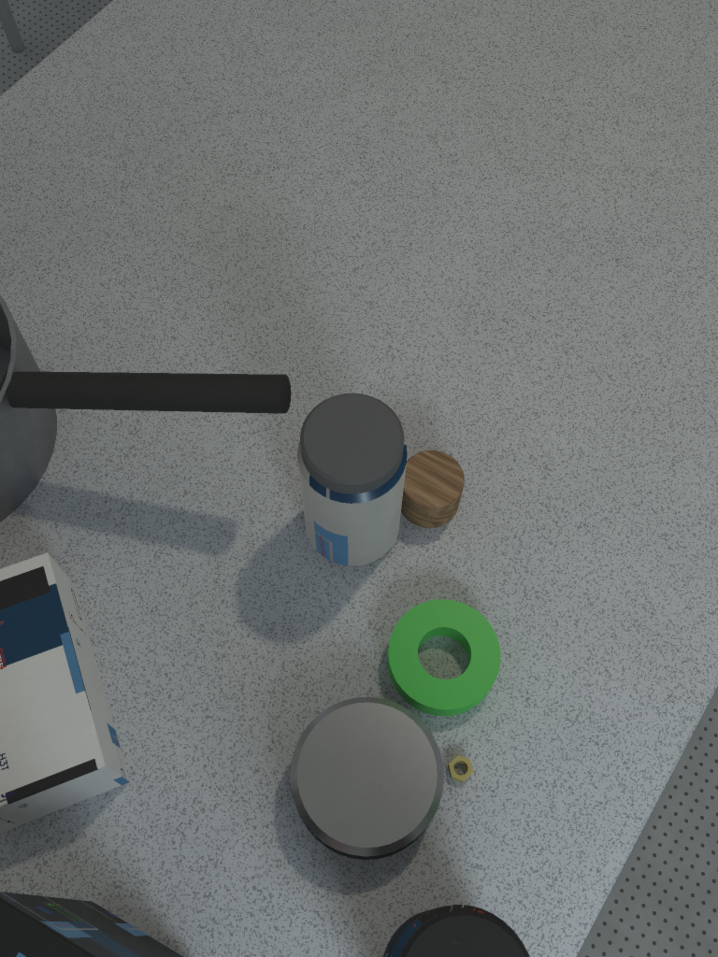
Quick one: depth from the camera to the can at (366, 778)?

I'd say 51.6cm.

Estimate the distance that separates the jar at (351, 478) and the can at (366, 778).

The distance is about 16.6cm.

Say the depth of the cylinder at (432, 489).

Roughly 59.2cm from the viewpoint.

